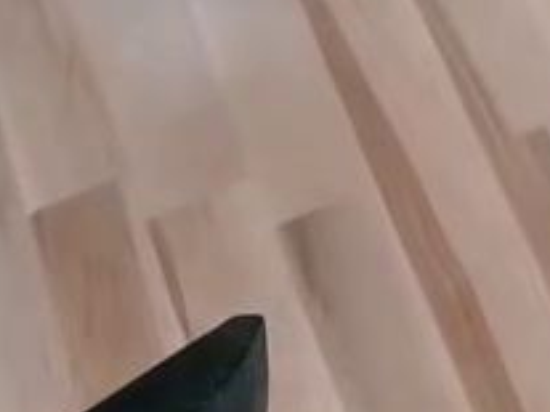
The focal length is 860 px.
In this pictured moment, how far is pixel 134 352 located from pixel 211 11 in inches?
5.68

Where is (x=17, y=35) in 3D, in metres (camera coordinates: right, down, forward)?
(-0.109, -0.073, 0.384)

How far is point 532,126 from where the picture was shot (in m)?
0.331

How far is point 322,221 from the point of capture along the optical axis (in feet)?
1.107

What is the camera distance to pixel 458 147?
1.098 ft

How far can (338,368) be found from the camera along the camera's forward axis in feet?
1.056

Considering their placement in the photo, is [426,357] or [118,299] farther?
[118,299]

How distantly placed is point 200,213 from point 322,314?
64 mm

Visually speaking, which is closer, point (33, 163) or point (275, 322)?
point (275, 322)

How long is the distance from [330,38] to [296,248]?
0.294 feet

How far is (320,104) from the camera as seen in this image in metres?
0.350

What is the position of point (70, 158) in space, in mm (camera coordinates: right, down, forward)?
(-82, -20, 365)

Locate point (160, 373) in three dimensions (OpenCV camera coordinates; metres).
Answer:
(-0.011, 0.017, 0.089)

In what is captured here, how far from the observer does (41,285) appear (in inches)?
13.88

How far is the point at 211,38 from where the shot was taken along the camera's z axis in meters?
0.367

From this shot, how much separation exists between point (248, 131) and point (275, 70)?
0.093 feet

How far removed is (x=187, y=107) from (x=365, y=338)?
120 millimetres

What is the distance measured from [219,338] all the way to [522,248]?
242 millimetres

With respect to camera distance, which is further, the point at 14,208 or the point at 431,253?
the point at 14,208

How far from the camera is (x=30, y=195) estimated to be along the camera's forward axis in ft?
1.194

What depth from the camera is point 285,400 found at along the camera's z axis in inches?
12.71
